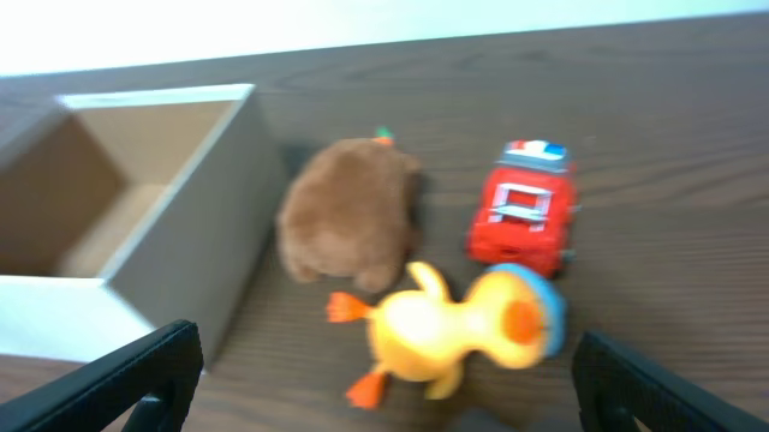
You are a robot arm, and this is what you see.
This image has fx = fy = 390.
Hey, quick question: would the brown furry toy located at (345, 227) be too wide for the gripper if the fingers open to 0.1 m? Answer: No
Relative to the red toy car located at (519, 229), tell me if the brown furry toy located at (345, 227) is right or left in the image. Answer: Left
With the red toy car located at (519, 229) as the fixed target, is the duck toy located at (428, 329) moved down or up in the image? Answer: Up
To land on the brown furry toy located at (345, 227), should the duck toy located at (428, 329) move up or down on screen? Answer: Up
